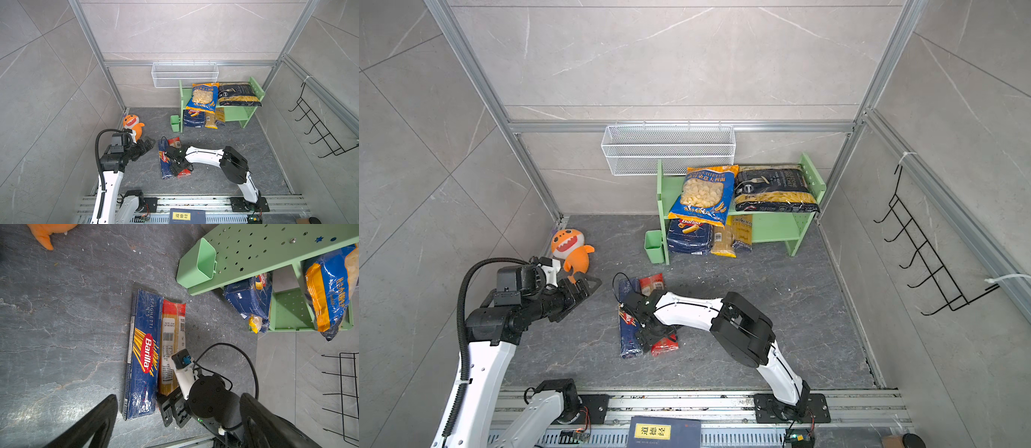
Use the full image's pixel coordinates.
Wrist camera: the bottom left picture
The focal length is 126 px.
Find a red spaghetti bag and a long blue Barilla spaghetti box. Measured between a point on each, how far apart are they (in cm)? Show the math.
Red spaghetti bag: pixel (173, 332), depth ≈ 34.4 cm
Long blue Barilla spaghetti box: pixel (142, 355), depth ≈ 28.2 cm
Difference in the image plane ≈ 8.1 cm
Depth difference = 34.4 − 28.2 = 6.2 cm
Distance = √(difference in the image plane² + depth difference²) = √(8.1² + 6.2²) = 10.2 cm
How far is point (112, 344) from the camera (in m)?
0.277
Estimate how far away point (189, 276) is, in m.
0.343
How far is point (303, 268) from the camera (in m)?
0.242
